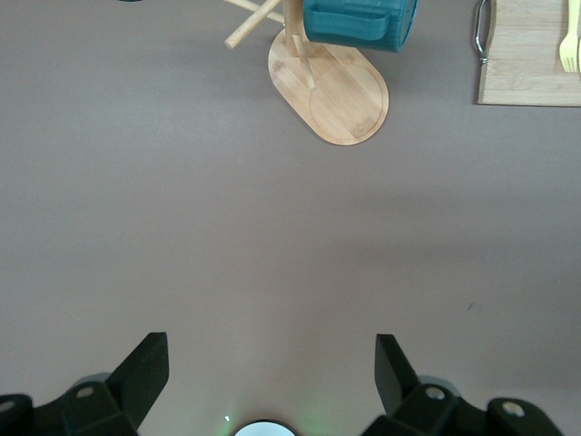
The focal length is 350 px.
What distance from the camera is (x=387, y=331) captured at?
2.168ft

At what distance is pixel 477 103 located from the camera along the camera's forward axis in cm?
57.6

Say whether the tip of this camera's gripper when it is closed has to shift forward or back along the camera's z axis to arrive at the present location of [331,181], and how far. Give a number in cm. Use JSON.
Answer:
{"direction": "forward", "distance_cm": 44.1}

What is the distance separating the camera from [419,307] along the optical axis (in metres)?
0.65

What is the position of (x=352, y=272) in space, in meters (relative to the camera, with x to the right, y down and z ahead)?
(0.107, 0.091, 0.638)

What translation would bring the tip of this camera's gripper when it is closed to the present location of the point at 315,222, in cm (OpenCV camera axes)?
(4.9, -6.0, 45.6)

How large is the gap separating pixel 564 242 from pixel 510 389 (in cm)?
30.3

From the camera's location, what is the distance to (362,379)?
0.68 m

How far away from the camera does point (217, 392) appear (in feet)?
2.26

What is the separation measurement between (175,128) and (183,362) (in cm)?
43.7

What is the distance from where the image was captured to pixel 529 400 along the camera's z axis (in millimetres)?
690

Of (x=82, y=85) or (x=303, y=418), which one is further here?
(x=303, y=418)

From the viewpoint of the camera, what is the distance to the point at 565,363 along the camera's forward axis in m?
0.67

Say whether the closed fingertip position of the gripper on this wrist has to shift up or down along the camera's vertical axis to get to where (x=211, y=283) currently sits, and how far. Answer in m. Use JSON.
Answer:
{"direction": "down", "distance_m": 0.051}

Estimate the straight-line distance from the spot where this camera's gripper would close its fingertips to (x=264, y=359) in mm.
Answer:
549

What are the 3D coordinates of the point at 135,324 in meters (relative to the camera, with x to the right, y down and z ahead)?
(-0.297, 0.194, 0.660)

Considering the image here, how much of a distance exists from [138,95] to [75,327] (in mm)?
445

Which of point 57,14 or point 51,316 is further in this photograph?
point 51,316

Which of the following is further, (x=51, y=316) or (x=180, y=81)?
(x=51, y=316)

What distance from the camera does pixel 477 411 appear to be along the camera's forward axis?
105 mm

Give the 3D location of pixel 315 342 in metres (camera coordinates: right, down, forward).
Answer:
(0.042, 0.229, 0.666)

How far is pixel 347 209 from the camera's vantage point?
61.5cm

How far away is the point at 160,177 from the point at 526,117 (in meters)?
0.63

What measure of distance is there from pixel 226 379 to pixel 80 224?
395 mm

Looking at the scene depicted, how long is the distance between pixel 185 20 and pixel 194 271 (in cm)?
41.8
